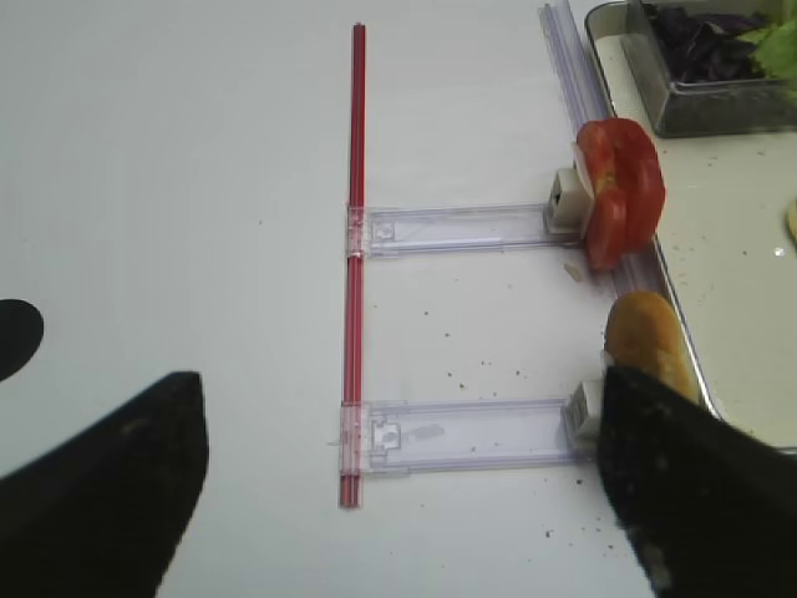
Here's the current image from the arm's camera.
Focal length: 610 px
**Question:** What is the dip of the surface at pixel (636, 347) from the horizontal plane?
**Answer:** Around 85°.

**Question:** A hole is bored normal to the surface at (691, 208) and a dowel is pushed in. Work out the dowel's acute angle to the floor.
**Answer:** Around 89°.

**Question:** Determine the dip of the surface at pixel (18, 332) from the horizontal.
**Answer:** Around 1°.

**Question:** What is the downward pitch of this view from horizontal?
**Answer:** Around 60°.

